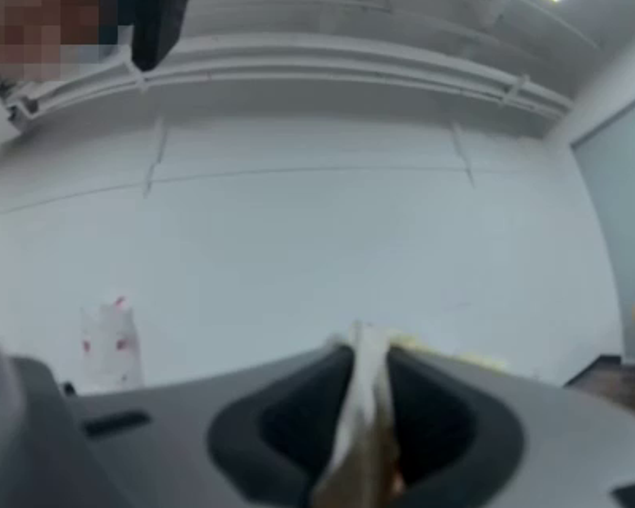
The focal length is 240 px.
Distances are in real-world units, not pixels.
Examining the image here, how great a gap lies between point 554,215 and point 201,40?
3281mm

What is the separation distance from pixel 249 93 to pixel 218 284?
1.554 m

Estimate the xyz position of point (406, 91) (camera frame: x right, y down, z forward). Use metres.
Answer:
(0.796, -1.550, 1.856)

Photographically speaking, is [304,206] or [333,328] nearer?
[333,328]

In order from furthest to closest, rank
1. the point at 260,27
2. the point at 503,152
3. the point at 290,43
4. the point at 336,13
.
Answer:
the point at 503,152 > the point at 260,27 > the point at 336,13 > the point at 290,43

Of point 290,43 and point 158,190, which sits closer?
point 290,43

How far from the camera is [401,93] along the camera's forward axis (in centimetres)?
184.9

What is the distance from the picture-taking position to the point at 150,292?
1.453 metres

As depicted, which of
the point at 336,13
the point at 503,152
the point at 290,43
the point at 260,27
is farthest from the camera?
the point at 503,152

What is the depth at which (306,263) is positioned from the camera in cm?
151.2

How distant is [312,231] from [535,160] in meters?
2.474

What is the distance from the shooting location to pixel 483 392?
0.199 feet

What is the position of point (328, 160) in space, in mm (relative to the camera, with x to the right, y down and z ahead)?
(66, -680, 1660)

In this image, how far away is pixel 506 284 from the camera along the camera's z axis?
59.24 inches

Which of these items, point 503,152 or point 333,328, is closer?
point 333,328

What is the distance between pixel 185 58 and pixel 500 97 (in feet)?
8.331

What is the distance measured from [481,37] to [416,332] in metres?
2.607

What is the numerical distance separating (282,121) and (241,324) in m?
1.479

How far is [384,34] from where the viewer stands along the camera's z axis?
4.749ft

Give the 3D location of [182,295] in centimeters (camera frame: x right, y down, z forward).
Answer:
(-84.7, 26.5, 145.7)

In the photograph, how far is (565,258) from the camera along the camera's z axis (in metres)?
1.550

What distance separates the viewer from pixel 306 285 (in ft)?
4.876

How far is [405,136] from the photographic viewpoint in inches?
68.63
